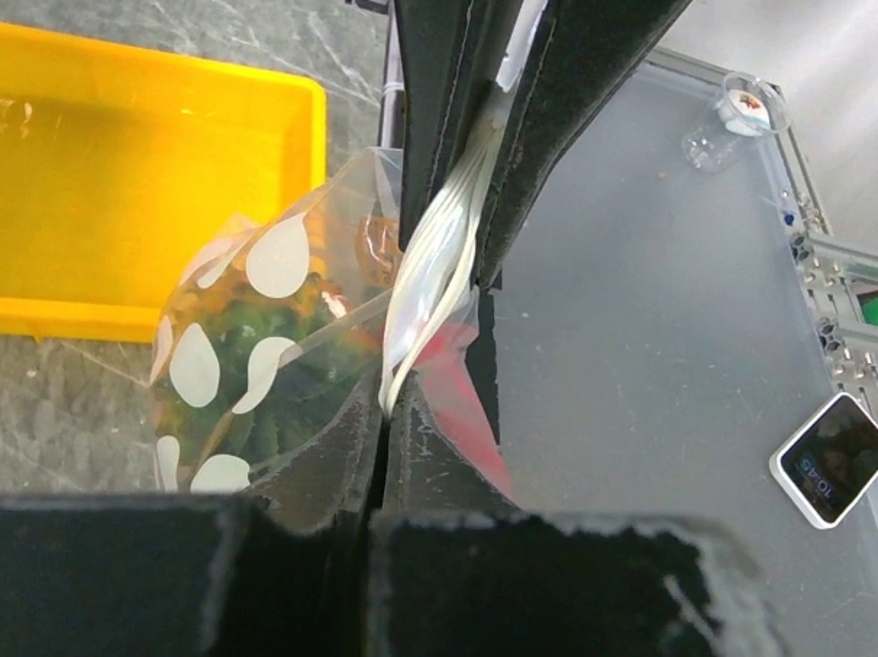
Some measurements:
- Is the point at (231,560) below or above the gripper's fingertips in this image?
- below
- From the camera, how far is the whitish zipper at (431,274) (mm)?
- 118 mm
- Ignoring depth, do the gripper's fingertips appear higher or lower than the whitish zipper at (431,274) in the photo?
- lower
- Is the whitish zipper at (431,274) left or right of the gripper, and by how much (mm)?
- right 8 mm
